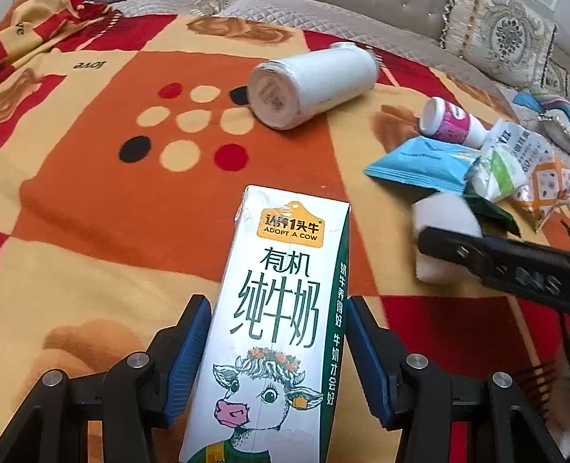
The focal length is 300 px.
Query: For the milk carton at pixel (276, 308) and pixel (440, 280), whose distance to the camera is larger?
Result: Looks like pixel (440, 280).
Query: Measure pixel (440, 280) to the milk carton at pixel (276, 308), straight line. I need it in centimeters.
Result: The distance is about 13 cm.
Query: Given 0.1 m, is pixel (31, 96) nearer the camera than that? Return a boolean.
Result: False
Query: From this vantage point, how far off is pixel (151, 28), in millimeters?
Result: It's about 412 mm away.
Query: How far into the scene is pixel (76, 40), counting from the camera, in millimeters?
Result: Somewhere near 364 mm.
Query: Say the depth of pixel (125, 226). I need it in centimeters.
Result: The depth is 18 cm.
